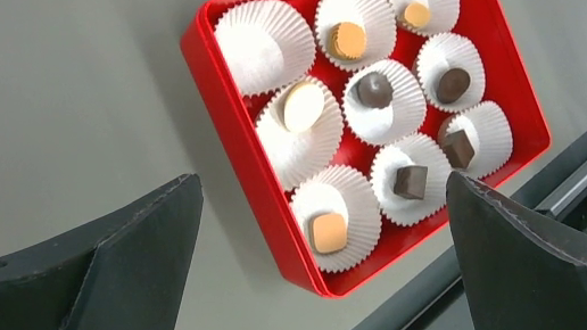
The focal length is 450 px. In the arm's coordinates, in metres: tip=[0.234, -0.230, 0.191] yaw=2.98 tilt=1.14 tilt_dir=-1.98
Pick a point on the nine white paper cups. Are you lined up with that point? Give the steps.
Nine white paper cups: pixel (263, 44)
Going straight down, the gripper lands at: (206, 202)
Offset right in the picture ≈ 0.029 m
Offset up in the picture ≈ 0.111 m
Picture right, in the arm's axes = (cos(yaw), sin(yaw)) = (cos(2.98), sin(2.98)) = (-0.987, 0.161)
Picture up, in the arm's axes = (-sin(yaw), cos(yaw)) = (-0.161, -0.987)
Move = offset right × picture right + offset up × picture up = 0.029 × (-0.987, 0.161) + 0.111 × (-0.161, -0.987) = (-0.046, -0.105) m
Goal = tip + move = (0.234, -0.230) + (-0.046, -0.105) = (0.188, -0.335) m
Length of the move = √((-0.046)² + (-0.105)²) = 0.115 m
Lined up (within 0.02 m)? 0.115 ≥ 0.02, so no
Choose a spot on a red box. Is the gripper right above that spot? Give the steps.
Red box: pixel (244, 121)
Going straight down, the gripper lands at: (206, 202)
Offset right in the picture ≈ 0.007 m
Offset up in the picture ≈ 0.046 m
Picture right, in the arm's axes = (cos(yaw), sin(yaw)) = (cos(2.98), sin(2.98)) = (-0.987, 0.161)
Picture up, in the arm's axes = (-sin(yaw), cos(yaw)) = (-0.161, -0.987)
Move = offset right × picture right + offset up × picture up = 0.007 × (-0.987, 0.161) + 0.046 × (-0.161, -0.987) = (-0.014, -0.044) m
Goal = tip + move = (0.234, -0.230) + (-0.014, -0.044) = (0.220, -0.274) m
Length of the move = √((-0.014)² + (-0.044)²) = 0.046 m
Lined up (within 0.02 m)? 0.046 ≥ 0.02, so no
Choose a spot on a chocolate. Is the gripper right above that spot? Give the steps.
Chocolate: pixel (374, 90)
Going straight down, the gripper lands at: (206, 202)
Offset right in the picture ≈ 0.122 m
Offset up in the picture ≈ 0.089 m
Picture right, in the arm's axes = (cos(yaw), sin(yaw)) = (cos(2.98), sin(2.98)) = (-0.987, 0.161)
Picture up, in the arm's axes = (-sin(yaw), cos(yaw)) = (-0.161, -0.987)
Move = offset right × picture right + offset up × picture up = 0.122 × (-0.987, 0.161) + 0.089 × (-0.161, -0.987) = (-0.135, -0.068) m
Goal = tip + move = (0.234, -0.230) + (-0.135, -0.068) = (0.099, -0.298) m
Length of the move = √((-0.135)² + (-0.068)²) = 0.151 m
Lined up (within 0.02 m)? 0.151 ≥ 0.02, so no
